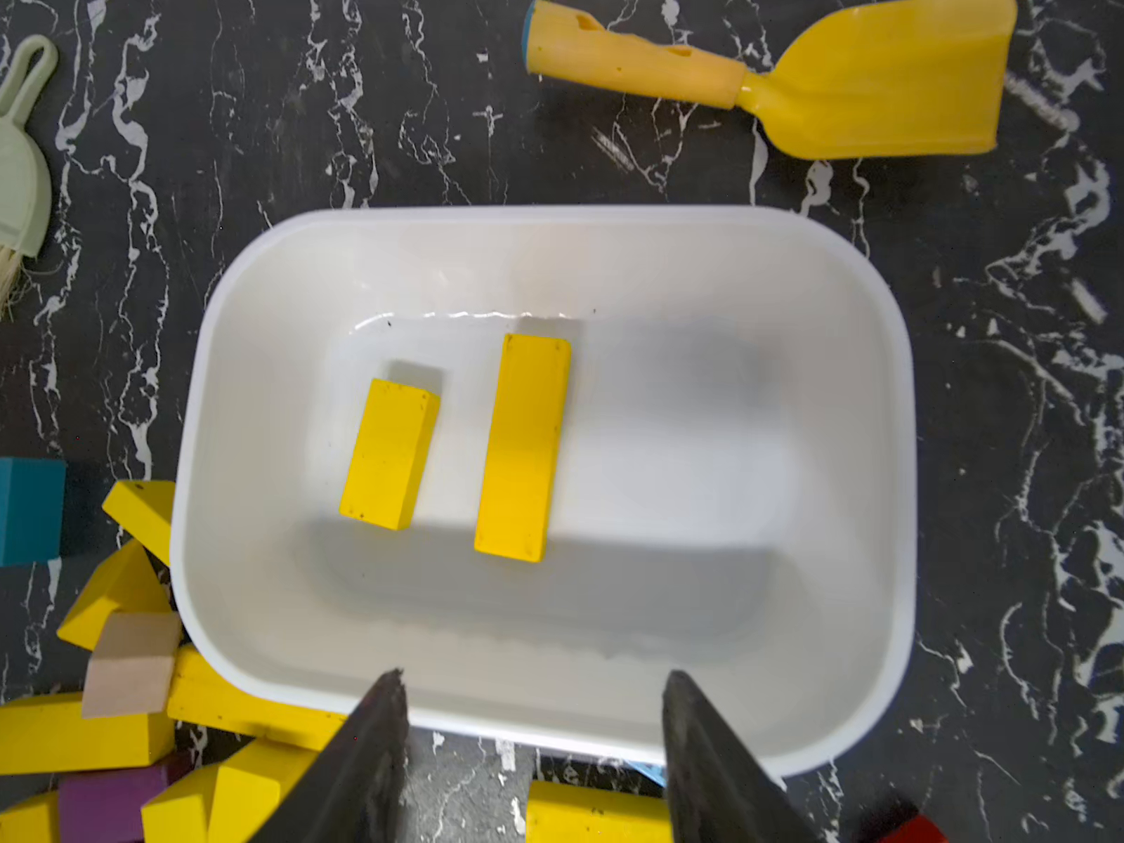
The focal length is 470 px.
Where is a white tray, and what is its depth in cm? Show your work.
Location: (539, 212)
Edge pixels: (183, 432), (916, 507)
Size in pixels = √((916 - 183)² + (507 - 432)²) = 737 px
Real size ≈ 24.5 cm
Depth = focal length · real size / size in pixels = 470 · 24.5 / 737 = 15.6 cm
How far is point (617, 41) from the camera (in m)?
0.209
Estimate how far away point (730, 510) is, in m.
0.204
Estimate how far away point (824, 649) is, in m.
0.158
